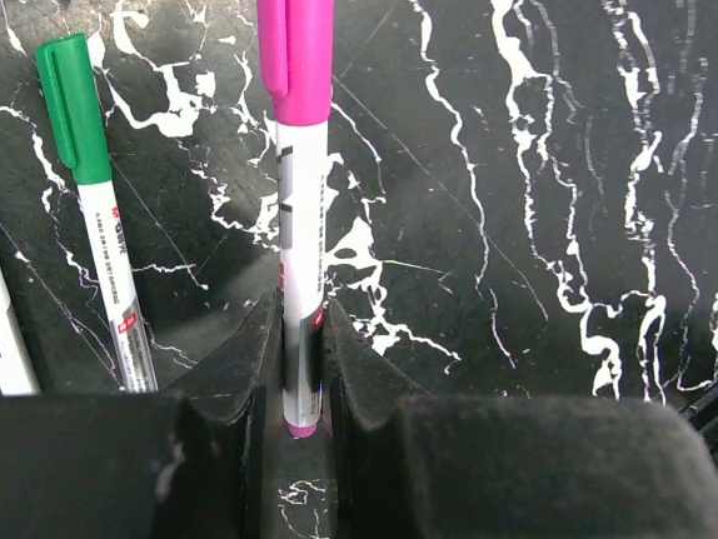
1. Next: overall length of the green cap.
4 cm
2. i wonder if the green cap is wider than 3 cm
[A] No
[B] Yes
[A]
